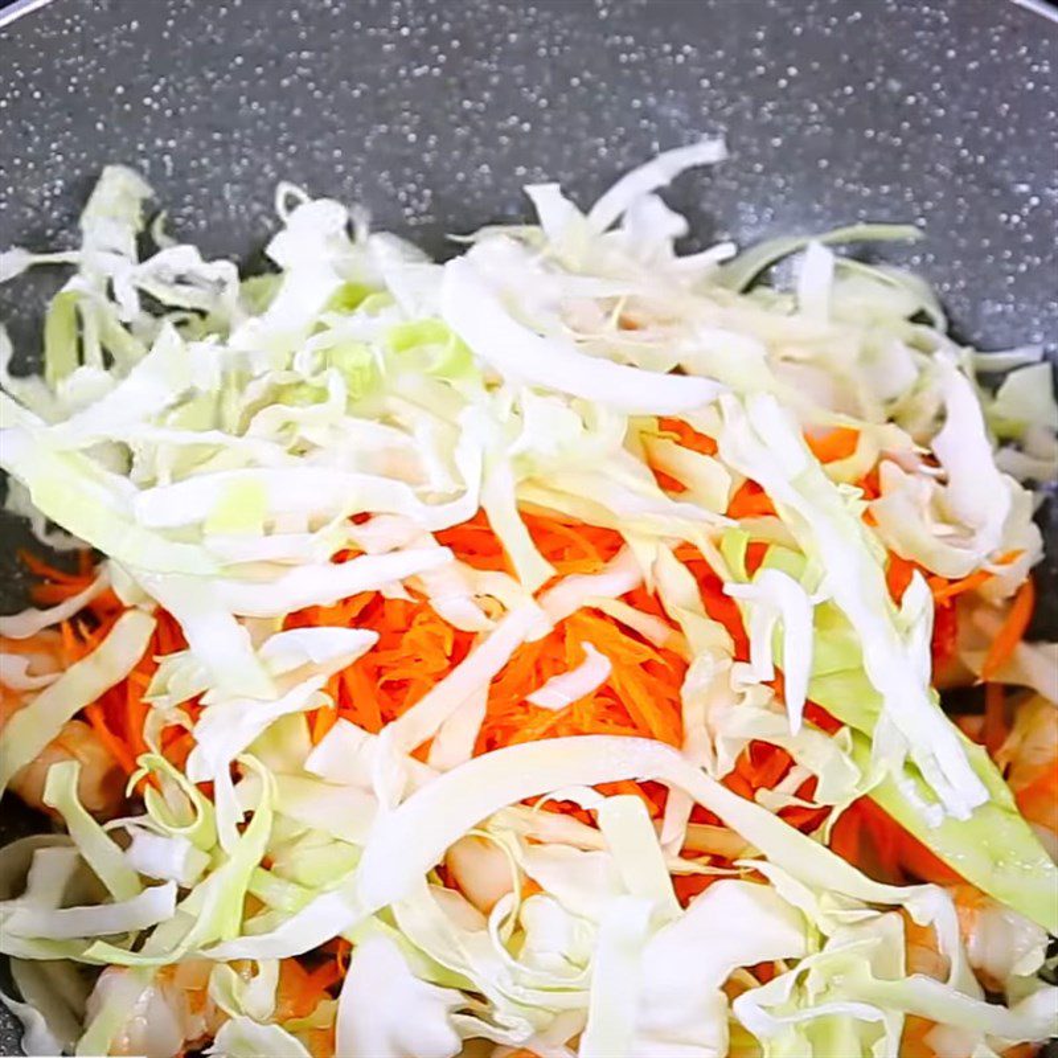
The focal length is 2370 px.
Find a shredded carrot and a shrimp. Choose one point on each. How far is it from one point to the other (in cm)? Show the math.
Shredded carrot: pixel (1011, 631), depth ≈ 63.0 cm
Shrimp: pixel (980, 940), depth ≈ 58.7 cm
Gap in the image plane ≈ 7.7 cm
Depth gap = 63.0 - 58.7 = 4.3 cm
Straight-line distance = √(gap in the image plane² + depth gap²) = √(7.7² + 4.3²) = 8.8 cm
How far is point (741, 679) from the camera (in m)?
0.579
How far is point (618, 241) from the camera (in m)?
0.669
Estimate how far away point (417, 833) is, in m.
0.559
